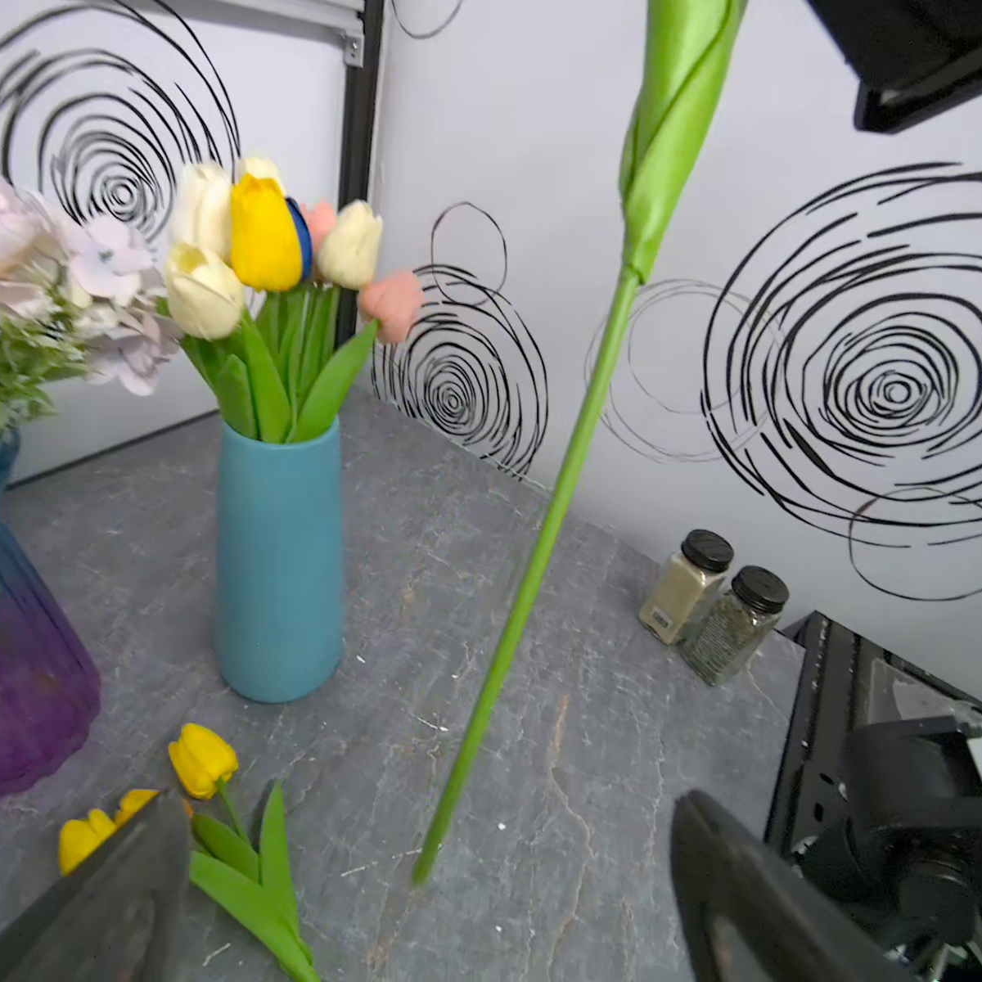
Would the blue vase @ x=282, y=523 need to be nudged right or left to be horizontally centred in the image?
right
Does the width of the blue vase fall short of 60 mm?
no
